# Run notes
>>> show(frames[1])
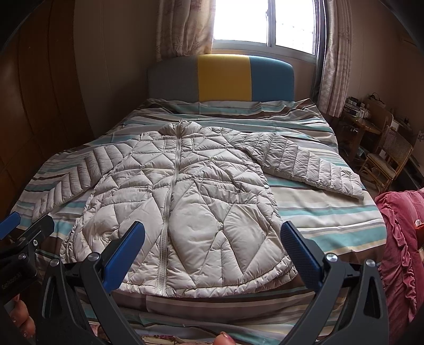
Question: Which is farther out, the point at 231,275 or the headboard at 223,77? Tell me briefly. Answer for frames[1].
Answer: My answer is the headboard at 223,77.

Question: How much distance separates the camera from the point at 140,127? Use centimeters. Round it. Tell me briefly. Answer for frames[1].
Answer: Its depth is about 78 centimeters.

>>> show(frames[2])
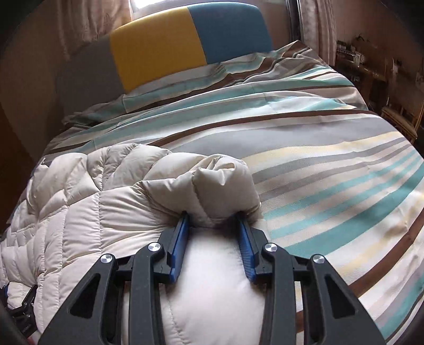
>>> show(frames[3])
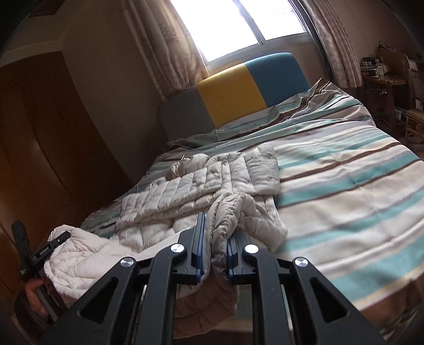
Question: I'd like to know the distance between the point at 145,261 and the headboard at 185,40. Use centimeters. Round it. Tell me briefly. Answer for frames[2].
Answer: approx 78 centimeters

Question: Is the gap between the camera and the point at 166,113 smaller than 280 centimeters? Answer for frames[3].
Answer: yes

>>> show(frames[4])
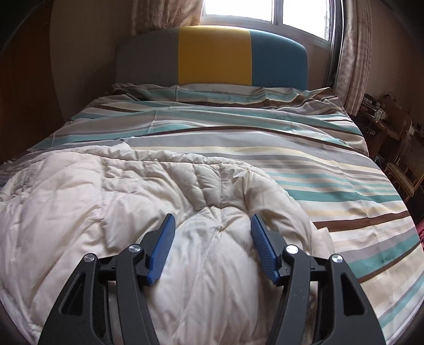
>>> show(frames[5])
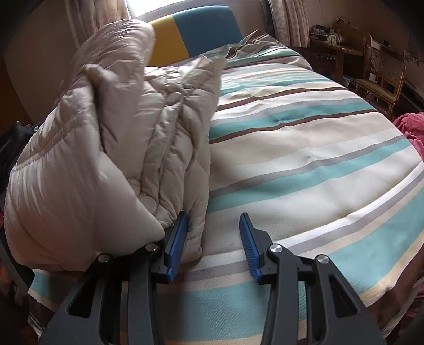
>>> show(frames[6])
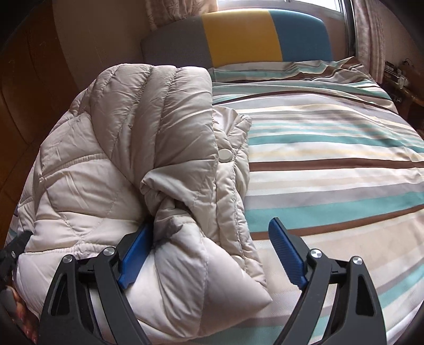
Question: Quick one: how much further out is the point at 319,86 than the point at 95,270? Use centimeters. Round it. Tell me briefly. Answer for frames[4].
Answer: 90 centimeters farther.

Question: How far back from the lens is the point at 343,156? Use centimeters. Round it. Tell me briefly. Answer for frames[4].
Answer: Close to 28 centimeters.

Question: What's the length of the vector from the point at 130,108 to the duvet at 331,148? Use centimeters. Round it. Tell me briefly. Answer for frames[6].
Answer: I get 21 centimeters.

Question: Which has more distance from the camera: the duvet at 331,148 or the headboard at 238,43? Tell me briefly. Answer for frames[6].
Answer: The headboard is the more distant one.

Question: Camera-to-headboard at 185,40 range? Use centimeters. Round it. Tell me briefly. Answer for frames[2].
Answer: Approximately 51 centimeters.

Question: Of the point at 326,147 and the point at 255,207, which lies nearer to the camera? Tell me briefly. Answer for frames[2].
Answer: The point at 255,207.

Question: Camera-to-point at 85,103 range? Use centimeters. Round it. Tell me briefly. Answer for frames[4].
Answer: The camera is 101 centimeters from the point at 85,103.

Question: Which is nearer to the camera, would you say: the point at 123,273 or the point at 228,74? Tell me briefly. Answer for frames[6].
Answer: The point at 123,273, I think.

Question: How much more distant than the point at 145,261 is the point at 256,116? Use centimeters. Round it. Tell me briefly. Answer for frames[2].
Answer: 13 centimeters farther.

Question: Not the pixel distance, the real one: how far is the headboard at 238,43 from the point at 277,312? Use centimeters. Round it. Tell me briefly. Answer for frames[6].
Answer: I'd say 94 centimeters.

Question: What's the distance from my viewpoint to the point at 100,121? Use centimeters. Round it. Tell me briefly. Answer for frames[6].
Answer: Maybe 11 centimeters.

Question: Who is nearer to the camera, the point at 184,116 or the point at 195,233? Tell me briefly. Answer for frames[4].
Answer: Should be the point at 195,233.

